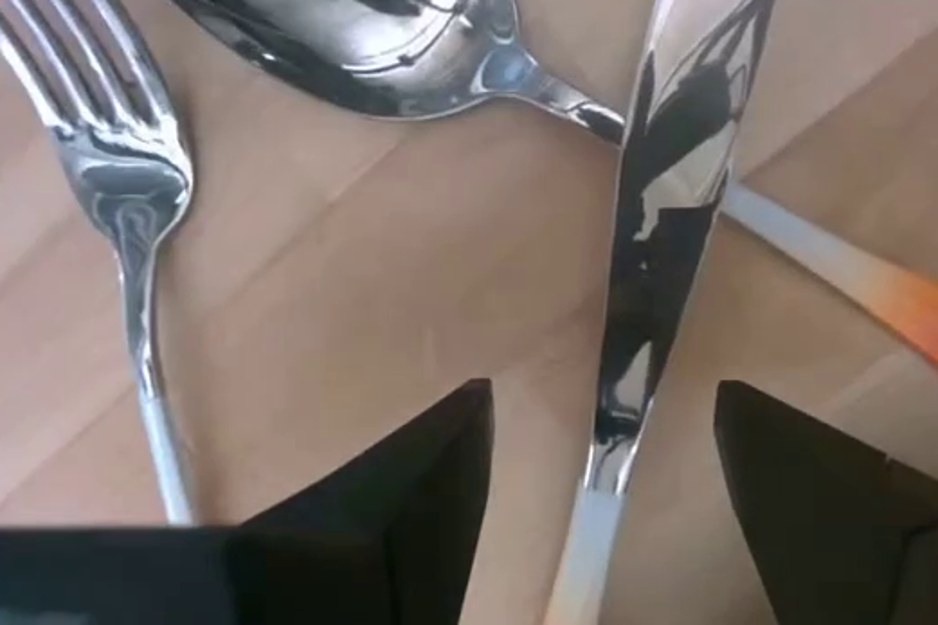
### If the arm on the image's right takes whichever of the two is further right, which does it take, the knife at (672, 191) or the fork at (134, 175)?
The knife

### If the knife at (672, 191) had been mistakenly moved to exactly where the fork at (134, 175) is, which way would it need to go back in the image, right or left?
Right

